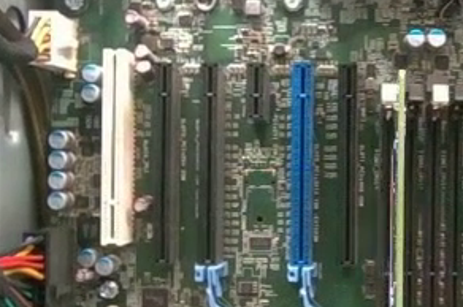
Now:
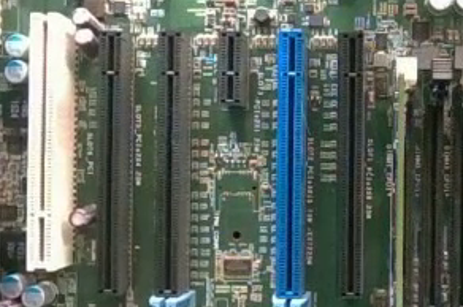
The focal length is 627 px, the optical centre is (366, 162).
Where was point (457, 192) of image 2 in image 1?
[429, 185]
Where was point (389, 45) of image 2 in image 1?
[376, 72]
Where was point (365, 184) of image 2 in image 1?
[358, 179]
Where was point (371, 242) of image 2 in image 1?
[363, 224]
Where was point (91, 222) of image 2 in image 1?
[148, 209]
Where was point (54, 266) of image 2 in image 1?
[121, 242]
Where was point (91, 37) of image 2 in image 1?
[149, 67]
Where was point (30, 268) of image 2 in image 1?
[104, 243]
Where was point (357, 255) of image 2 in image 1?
[352, 234]
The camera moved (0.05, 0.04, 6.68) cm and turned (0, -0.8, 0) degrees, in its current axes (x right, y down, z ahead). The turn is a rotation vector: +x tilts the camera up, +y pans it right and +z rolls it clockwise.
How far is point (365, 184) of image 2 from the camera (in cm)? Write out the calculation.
Match in image 1: (358, 179)
Lens distortion: small
Corrected for the turn = (358, 179) rotated by (0, 0.8, 0) degrees = (367, 179)
Shift in y = 179 - 184 = -5 px, too small to triangulate
Depth ≈ 21.9 cm
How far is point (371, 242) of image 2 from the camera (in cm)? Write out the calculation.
Match in image 1: (363, 224)
Lens distortion: small
Corrected for the turn = (363, 224) rotated by (0, 0.8, 0) degrees = (372, 224)
Shift in y = 224 - 242 = -18 px
Pixels from centre = 224 - 162 = 62 px
Depth = (focal length * move down - pixels from centre * move ahead) / shift = (627 * 0.04 - 62 * 6.68) / (-18) = (25.08 - 414.16) / (-18) = -389.08 / (-18) = 21.6 cm
